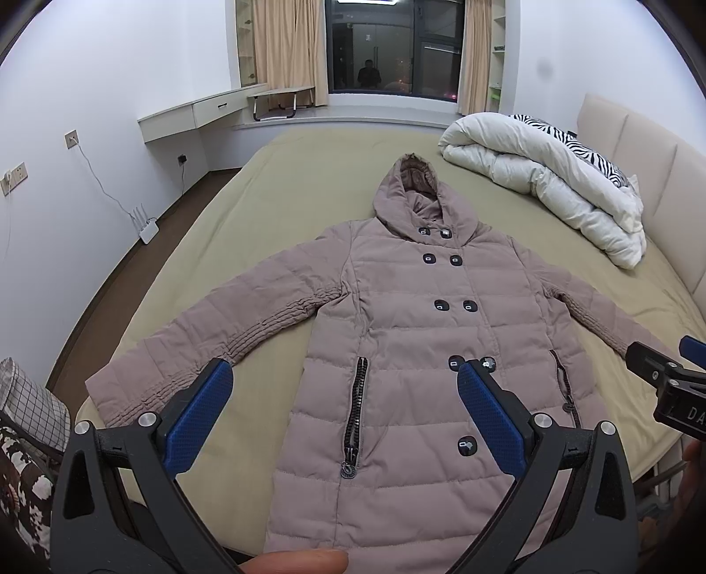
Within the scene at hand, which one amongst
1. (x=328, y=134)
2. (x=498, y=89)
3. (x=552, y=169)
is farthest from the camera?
(x=498, y=89)

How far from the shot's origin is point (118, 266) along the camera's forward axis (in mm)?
1330

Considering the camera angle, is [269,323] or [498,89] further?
[498,89]

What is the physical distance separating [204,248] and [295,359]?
14.84 inches

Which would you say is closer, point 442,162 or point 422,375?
point 422,375

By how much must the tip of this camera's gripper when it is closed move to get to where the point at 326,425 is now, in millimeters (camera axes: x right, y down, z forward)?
(-23, 139, 186)

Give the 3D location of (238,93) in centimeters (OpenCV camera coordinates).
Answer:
(-86.3, -159.1, 168.3)

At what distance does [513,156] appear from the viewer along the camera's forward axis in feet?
2.747

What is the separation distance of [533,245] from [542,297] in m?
0.226

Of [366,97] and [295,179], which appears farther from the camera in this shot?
[366,97]

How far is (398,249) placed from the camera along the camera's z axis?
581 mm

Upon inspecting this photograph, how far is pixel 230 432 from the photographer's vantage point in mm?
303

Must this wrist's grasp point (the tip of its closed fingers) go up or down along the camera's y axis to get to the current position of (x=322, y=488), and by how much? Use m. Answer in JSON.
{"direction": "down", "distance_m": 0.200}

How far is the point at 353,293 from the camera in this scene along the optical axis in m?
0.485

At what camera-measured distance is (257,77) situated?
2183 millimetres

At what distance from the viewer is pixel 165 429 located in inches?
2.43

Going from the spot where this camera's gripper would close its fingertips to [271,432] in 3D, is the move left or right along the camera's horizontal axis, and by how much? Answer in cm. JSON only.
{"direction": "left", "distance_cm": 9.4}

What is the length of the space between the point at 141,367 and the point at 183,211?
1.988 metres

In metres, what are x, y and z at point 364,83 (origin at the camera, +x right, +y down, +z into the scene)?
(0.228, -2.367, 2.485)

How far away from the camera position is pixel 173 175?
1.739 metres

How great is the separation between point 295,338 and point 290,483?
0.222 meters

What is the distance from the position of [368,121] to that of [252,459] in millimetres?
2365

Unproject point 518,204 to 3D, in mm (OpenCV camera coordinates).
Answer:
(619, -301, 797)

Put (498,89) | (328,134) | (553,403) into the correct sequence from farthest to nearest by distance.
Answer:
1. (498,89)
2. (328,134)
3. (553,403)

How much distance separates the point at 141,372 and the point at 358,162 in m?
0.967

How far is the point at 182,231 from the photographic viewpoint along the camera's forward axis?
1.687 metres

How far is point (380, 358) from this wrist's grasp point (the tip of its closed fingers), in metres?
0.277
